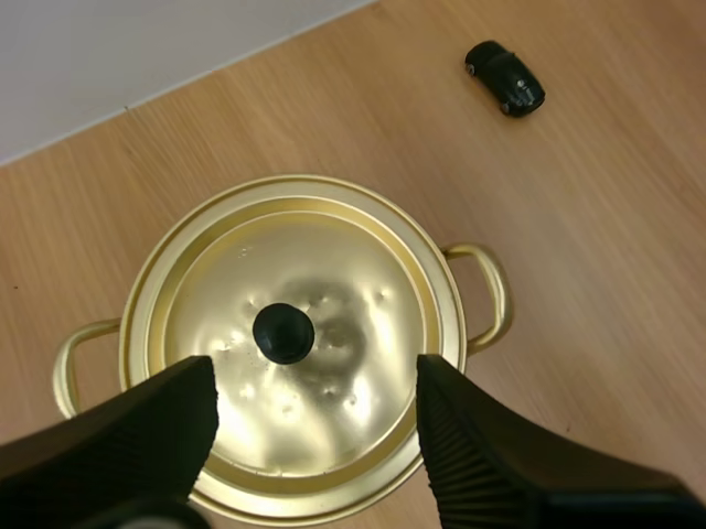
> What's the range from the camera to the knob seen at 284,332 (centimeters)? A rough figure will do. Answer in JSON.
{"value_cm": 18}
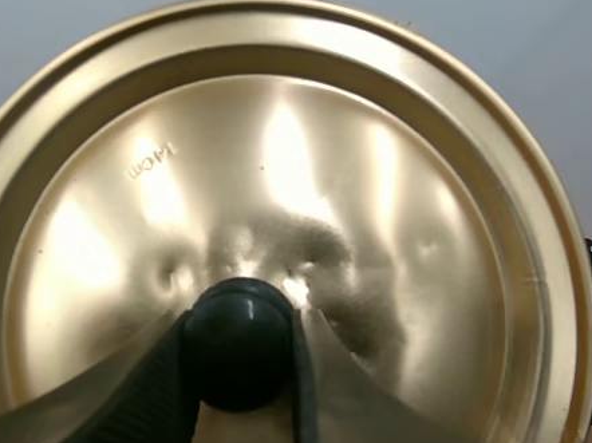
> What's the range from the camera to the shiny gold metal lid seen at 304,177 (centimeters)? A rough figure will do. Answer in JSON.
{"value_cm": 15}
